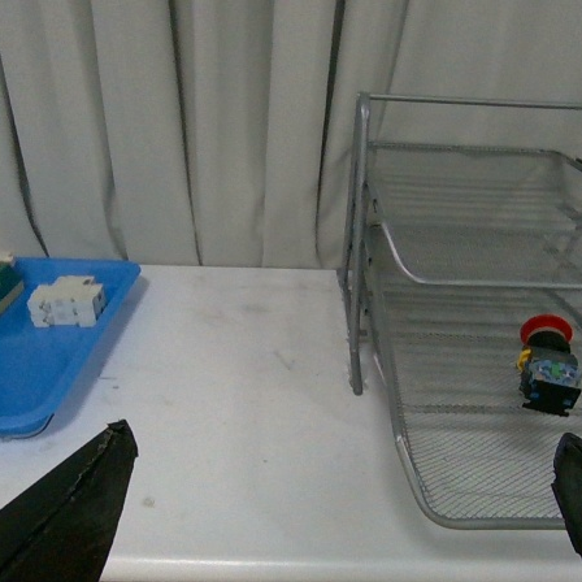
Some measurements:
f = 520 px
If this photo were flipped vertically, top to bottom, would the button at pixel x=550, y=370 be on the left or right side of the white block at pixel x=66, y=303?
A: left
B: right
B
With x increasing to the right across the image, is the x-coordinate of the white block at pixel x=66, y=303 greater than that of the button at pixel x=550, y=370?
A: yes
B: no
B
